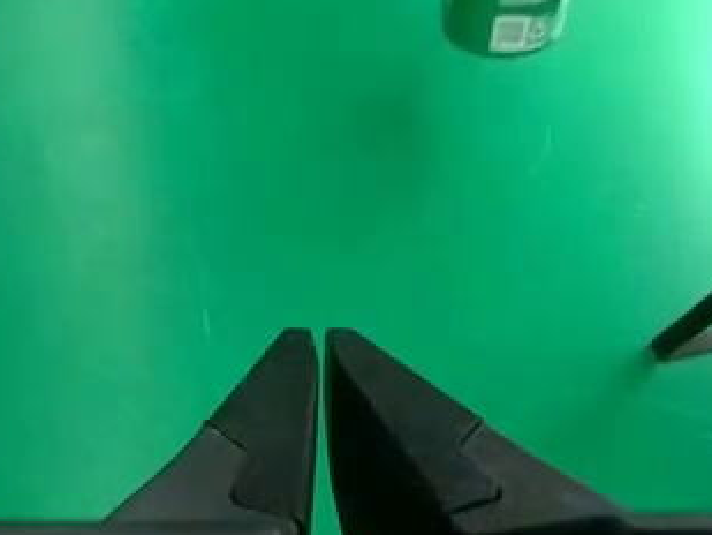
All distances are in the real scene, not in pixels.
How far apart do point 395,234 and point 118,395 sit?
0.554 feet

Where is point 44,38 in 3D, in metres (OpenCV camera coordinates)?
(-0.197, -0.146, 0.449)

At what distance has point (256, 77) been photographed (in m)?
0.455

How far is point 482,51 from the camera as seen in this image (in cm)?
40.0

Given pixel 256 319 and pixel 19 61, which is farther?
pixel 19 61

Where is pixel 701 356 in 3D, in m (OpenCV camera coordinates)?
(0.173, 0.044, 0.405)

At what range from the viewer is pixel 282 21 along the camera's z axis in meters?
0.479

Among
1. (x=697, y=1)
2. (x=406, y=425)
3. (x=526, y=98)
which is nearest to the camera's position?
(x=406, y=425)

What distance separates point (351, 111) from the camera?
45.1 centimetres

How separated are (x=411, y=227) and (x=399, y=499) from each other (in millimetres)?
350

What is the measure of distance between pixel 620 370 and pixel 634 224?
8.9cm

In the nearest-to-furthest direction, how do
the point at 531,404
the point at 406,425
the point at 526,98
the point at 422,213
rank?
the point at 406,425, the point at 531,404, the point at 422,213, the point at 526,98

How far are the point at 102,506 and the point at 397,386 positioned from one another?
0.286 m

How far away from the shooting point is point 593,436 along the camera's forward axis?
37.7 centimetres

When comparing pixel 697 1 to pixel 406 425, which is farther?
pixel 697 1

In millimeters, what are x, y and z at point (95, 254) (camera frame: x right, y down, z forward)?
(-139, -7, 385)

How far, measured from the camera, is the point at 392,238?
1.358 ft

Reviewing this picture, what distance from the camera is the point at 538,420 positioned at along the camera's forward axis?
1.237 feet

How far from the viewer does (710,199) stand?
0.453 metres

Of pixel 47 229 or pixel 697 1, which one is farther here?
pixel 697 1

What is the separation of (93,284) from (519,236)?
23.1 centimetres

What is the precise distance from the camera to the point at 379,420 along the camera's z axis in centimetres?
7.7

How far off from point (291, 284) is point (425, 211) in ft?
0.291
